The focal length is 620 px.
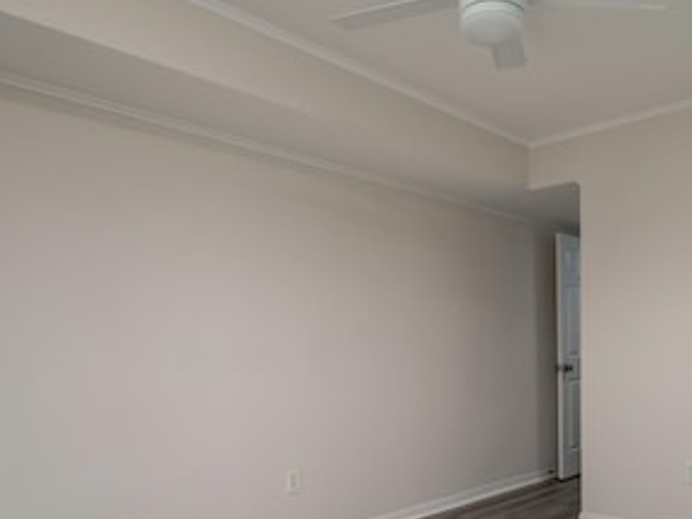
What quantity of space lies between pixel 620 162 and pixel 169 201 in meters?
2.57

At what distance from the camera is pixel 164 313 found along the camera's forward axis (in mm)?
3239

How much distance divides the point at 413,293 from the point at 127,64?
7.23ft

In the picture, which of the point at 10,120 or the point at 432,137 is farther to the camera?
the point at 432,137

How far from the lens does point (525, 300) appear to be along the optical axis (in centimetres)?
508

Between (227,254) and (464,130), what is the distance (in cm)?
155

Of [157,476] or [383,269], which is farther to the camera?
[383,269]

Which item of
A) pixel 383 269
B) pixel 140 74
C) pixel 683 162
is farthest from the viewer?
pixel 383 269

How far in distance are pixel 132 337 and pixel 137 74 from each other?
1.14 meters

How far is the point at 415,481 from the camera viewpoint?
13.5ft

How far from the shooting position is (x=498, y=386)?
4752 mm

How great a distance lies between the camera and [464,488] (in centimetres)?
438

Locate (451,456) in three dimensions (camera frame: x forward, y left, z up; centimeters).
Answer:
(435, -79, -145)

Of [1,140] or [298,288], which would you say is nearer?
[1,140]

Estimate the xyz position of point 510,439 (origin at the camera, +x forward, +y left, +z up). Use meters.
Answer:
(4.77, -1.35, -1.47)

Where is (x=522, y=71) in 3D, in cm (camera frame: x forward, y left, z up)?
(320, -93, 94)

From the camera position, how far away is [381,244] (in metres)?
4.16

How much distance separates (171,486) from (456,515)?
6.35 feet

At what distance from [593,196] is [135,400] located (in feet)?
9.37

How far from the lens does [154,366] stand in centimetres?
318

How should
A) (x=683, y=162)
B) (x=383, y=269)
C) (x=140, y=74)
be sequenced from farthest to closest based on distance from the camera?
(x=383, y=269) → (x=683, y=162) → (x=140, y=74)

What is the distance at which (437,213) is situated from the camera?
4.52 meters

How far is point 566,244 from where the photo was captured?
5.30 metres
